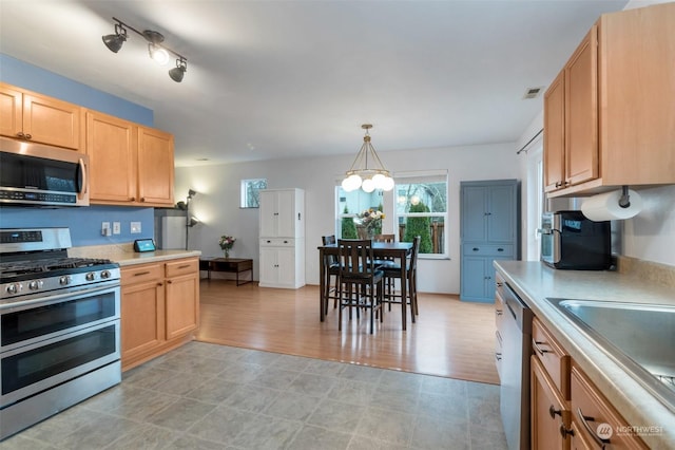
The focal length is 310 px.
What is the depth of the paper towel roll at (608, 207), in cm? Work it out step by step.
Edge pixels: (580, 208), (643, 203)
True size ≈ 31.1 cm
Size in the image = √((643 − 580)² + (208 − 203)²) = 63 px
Depth = focal length × true size ÷ size in the image = 310 × 31.1 ÷ 63 = 153.0 cm
